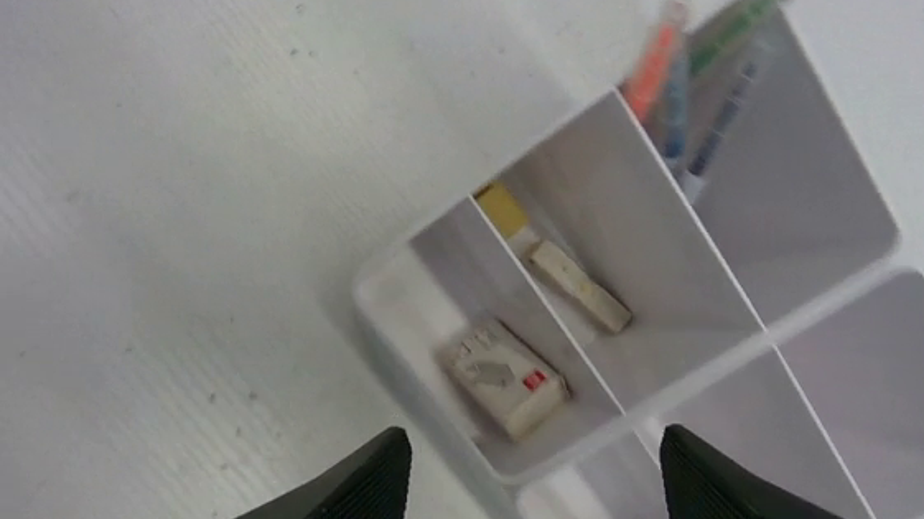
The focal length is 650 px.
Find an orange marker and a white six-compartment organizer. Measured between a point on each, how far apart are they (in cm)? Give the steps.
Orange marker: at (646, 83), depth ≈ 18.7 cm
White six-compartment organizer: at (895, 420), depth ≈ 25.7 cm
Gap across the image ≈ 15.4 cm
Depth gap = 25.7 − 18.7 = 7.0 cm
Distance = √(gap across the image² + depth gap²) = √(15.4² + 7.0²) = 16.9 cm
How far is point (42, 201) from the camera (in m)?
0.244
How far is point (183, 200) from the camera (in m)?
0.259
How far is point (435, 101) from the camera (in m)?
0.288
